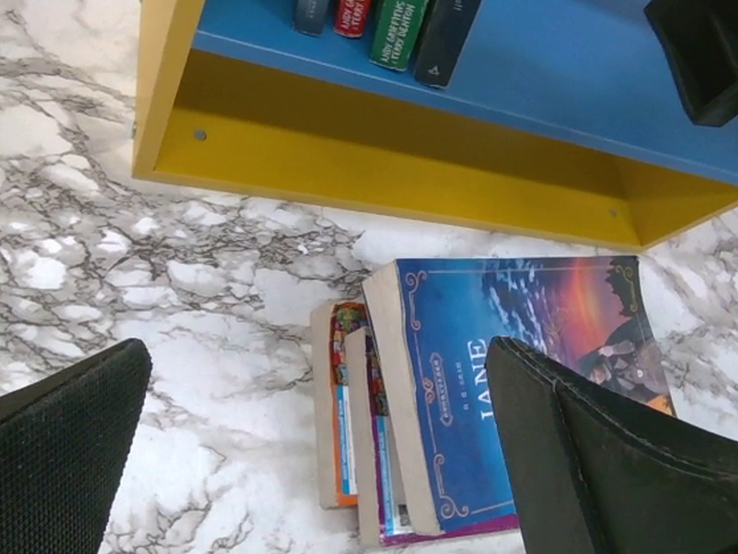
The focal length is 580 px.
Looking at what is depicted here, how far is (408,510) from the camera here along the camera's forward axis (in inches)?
12.28

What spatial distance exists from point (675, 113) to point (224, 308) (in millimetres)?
384

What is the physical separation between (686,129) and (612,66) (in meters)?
0.08

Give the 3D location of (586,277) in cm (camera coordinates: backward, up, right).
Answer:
(-39.7, -0.1, 14.8)

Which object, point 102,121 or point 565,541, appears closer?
point 565,541

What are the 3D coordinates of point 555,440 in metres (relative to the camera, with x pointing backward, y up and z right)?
(-0.106, -0.030, 0.034)

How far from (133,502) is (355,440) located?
0.13 m

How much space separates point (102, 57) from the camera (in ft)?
1.33

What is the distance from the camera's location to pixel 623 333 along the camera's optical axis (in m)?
0.40

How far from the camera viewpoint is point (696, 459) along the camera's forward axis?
0.07 metres

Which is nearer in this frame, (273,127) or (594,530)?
(594,530)

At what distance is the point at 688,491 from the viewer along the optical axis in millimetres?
67

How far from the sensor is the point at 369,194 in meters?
0.46

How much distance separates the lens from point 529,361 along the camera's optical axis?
0.406 ft

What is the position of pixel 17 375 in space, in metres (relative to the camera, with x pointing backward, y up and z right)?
(-0.308, -0.055, -0.195)

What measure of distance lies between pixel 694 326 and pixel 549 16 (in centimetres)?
37.5

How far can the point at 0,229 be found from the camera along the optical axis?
0.33 meters

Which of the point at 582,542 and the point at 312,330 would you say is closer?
the point at 582,542

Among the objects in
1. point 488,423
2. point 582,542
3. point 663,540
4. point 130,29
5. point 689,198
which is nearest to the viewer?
point 663,540

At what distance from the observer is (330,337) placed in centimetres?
37.9

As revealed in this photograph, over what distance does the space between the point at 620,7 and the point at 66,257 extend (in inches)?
18.82

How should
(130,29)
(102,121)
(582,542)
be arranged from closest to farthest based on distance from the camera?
1. (582,542)
2. (102,121)
3. (130,29)

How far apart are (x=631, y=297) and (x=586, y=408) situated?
0.35m
